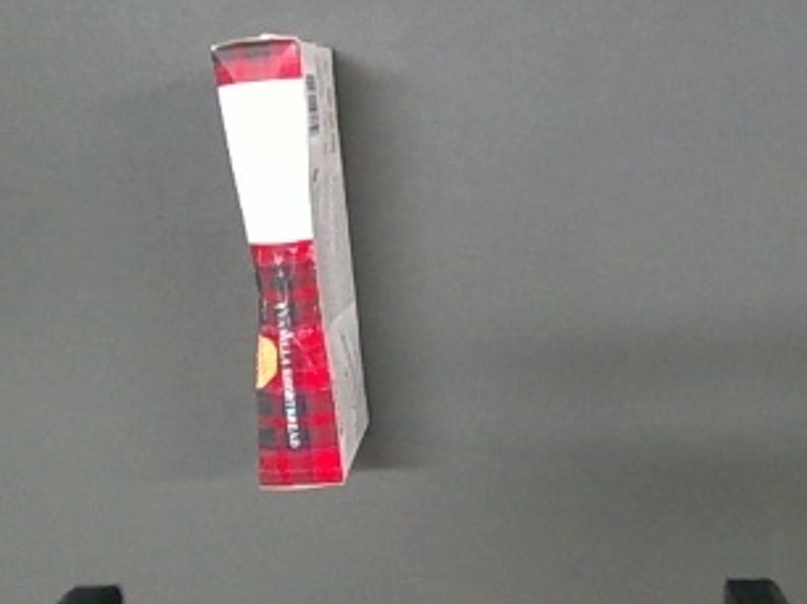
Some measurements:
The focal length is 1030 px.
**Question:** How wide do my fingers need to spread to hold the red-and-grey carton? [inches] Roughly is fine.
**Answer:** ~2 inches

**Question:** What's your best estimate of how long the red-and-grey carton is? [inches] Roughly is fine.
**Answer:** ~8 inches

